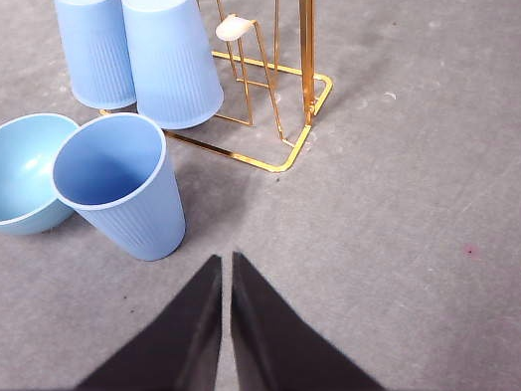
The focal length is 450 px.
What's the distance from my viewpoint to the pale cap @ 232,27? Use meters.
0.311 meters, roughly.

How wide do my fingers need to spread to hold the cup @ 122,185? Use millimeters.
79 millimeters, roughly.

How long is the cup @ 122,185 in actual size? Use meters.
Probably 0.113 meters.

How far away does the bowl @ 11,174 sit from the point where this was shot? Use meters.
Roughly 0.434 meters from the viewpoint.

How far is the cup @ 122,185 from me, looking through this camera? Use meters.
Somewhere near 0.373 meters.

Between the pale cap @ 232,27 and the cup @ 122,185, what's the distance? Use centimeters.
About 15.7 centimeters apart.

